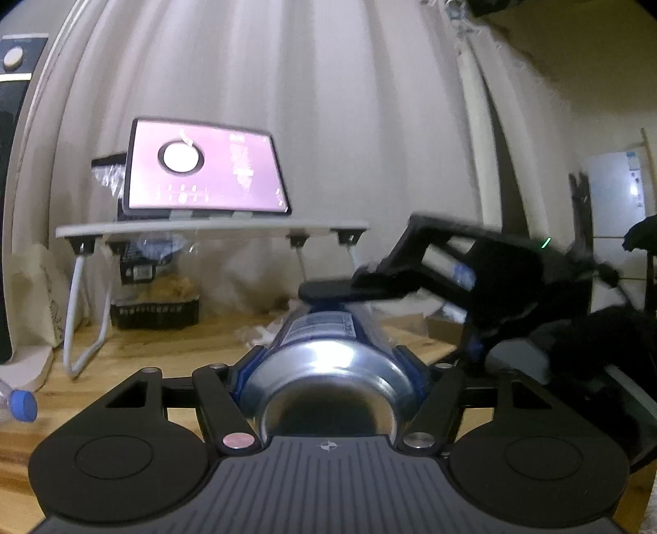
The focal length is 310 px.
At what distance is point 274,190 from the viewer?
45.0 centimetres

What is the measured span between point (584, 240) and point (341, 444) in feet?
7.936

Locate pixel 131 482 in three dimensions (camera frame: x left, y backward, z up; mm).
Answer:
(38, -39, -39)

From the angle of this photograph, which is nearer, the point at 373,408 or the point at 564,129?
the point at 373,408

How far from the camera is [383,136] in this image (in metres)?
0.869

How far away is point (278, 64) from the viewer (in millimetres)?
723

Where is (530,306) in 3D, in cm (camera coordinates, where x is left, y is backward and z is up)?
(-11.5, -14.7, -1.6)

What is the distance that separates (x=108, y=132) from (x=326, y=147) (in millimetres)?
599

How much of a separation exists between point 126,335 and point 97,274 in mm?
191

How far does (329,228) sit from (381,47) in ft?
2.880

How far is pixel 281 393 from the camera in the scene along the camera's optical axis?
3.63 inches

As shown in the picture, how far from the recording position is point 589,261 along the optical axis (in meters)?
0.138

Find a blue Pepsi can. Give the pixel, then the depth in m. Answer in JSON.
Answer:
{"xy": [328, 365], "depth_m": 0.095}

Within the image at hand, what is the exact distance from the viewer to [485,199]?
45.61 inches

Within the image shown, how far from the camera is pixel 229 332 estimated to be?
2.000ft

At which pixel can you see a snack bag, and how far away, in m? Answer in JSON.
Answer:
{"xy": [156, 296], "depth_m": 0.619}

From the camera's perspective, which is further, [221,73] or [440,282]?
[221,73]

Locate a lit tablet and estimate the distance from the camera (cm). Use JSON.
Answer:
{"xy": [205, 164], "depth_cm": 39.4}

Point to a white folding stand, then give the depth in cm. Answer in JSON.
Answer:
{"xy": [205, 228], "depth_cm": 35.2}

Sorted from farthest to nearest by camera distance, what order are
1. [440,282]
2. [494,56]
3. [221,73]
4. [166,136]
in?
1. [494,56]
2. [221,73]
3. [166,136]
4. [440,282]

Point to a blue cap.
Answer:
(20, 404)

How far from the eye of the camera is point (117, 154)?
52.1 cm
